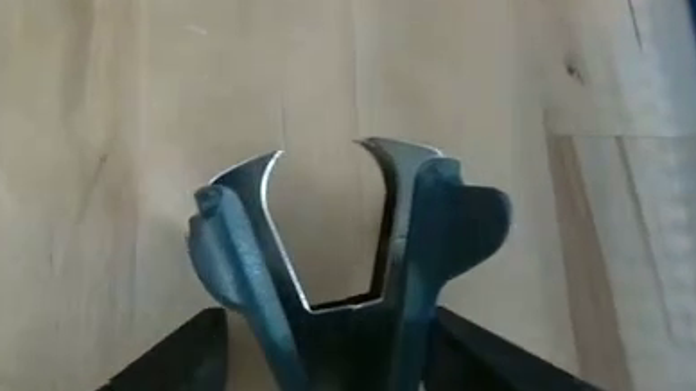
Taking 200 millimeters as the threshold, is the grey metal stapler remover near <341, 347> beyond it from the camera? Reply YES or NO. NO
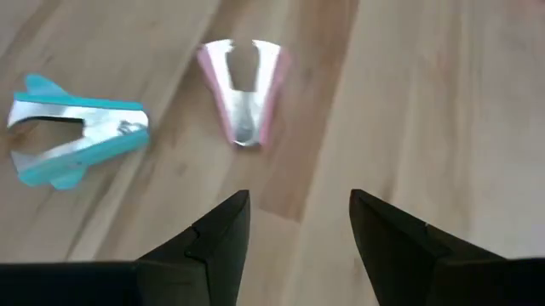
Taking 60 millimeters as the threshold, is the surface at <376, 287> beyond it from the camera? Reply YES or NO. YES
